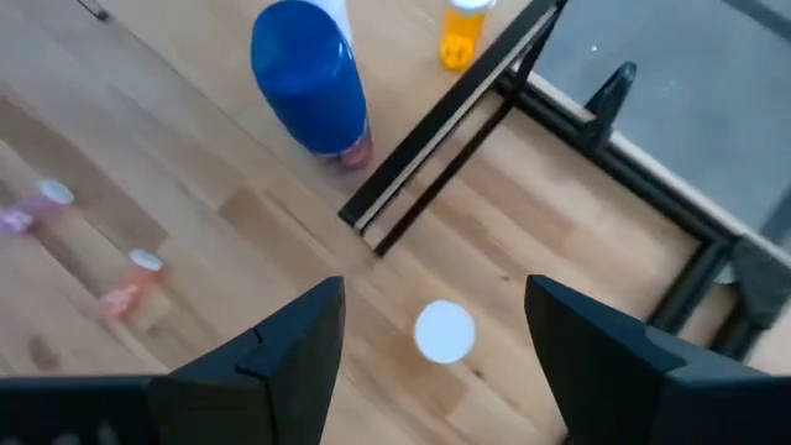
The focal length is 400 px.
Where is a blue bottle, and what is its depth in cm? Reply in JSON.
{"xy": [303, 57], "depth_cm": 15.8}
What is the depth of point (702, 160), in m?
1.261
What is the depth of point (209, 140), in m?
0.404
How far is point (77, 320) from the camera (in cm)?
36.8
